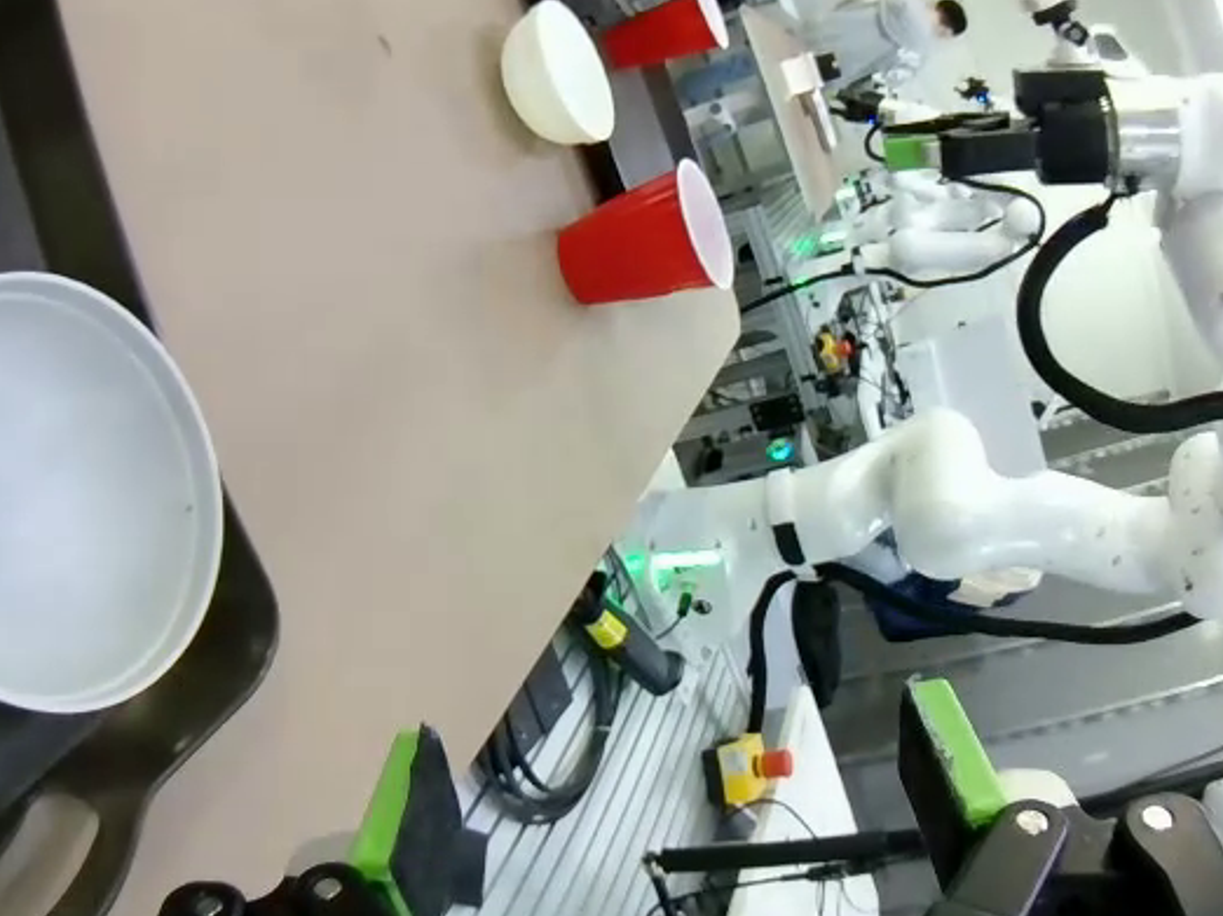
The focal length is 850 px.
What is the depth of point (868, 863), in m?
0.611
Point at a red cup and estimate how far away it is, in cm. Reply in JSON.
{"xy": [659, 240], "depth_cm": 57.8}
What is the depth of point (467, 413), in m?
0.467
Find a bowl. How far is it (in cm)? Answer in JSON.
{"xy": [554, 76], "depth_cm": 55.4}
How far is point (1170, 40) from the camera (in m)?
3.181
